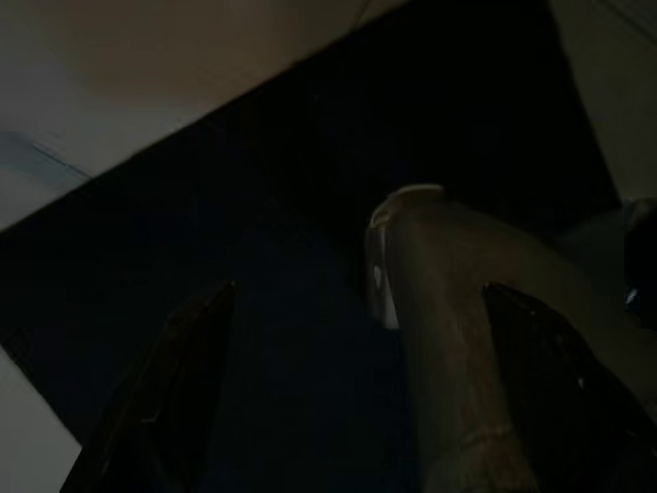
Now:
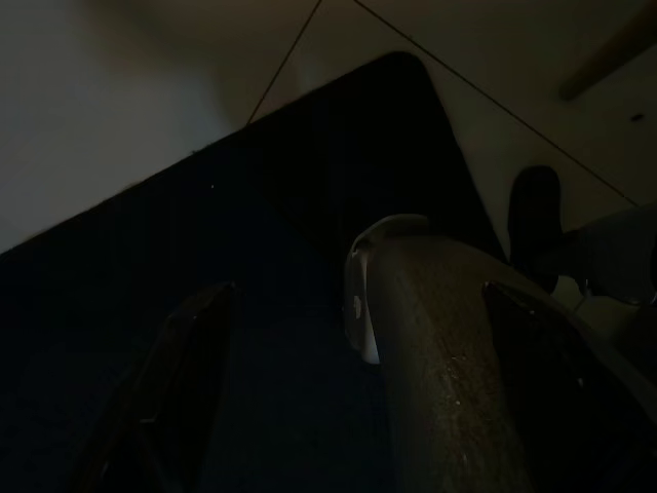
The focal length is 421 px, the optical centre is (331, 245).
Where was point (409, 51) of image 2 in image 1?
out of view
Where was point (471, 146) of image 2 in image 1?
[577, 71]
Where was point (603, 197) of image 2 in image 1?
out of view
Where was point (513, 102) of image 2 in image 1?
[617, 27]
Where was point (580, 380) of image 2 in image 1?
on the gripper
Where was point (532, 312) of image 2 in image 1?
on the gripper
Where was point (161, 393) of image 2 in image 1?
on the gripper
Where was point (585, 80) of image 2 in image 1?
out of view
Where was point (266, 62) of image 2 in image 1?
out of view
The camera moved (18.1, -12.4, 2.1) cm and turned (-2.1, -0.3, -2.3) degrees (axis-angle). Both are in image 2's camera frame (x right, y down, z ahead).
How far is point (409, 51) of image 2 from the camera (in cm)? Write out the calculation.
In image 1: out of view, so can't triangulate
Estimated depth: about 55.9 cm
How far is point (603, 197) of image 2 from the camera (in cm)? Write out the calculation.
In image 1: out of view, so can't triangulate
Estimated depth: about 60.5 cm
